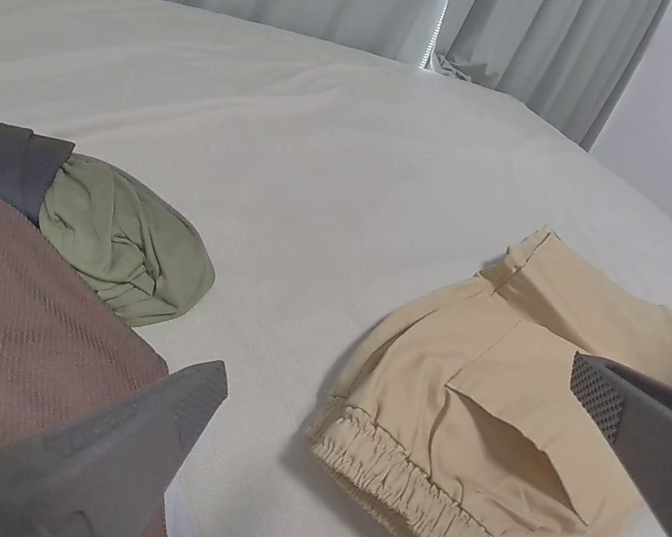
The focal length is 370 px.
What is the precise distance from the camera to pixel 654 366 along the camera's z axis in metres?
0.315

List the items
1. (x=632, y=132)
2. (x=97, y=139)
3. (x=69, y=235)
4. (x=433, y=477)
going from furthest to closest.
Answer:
(x=632, y=132)
(x=97, y=139)
(x=69, y=235)
(x=433, y=477)

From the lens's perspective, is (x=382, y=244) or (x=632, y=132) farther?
(x=632, y=132)

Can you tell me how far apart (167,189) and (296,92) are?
0.359 m

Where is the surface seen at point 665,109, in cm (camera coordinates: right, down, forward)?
(175.5, -76.5, 137.4)

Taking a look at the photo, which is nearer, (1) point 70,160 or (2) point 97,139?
(1) point 70,160

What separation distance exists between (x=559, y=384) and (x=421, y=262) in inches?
6.70

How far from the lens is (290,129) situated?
1.559 feet

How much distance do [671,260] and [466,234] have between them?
57.3 centimetres

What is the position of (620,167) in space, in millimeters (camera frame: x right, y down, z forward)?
(1607, -506, 1671)

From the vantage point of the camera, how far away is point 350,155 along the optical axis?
480 mm

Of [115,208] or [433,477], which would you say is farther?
[115,208]

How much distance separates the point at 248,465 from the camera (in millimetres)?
199

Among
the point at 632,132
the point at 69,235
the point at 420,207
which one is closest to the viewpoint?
the point at 69,235

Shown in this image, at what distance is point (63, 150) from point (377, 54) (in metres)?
1.178

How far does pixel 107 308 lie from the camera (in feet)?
0.691

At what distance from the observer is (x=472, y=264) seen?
0.385 m

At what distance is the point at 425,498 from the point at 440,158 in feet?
1.691

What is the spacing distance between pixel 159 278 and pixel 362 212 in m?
0.224

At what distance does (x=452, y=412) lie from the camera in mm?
212

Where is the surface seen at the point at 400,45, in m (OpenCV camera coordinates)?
(0.218, -0.789, 1.150)

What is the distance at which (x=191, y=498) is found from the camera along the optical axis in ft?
0.579

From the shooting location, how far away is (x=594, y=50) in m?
1.321
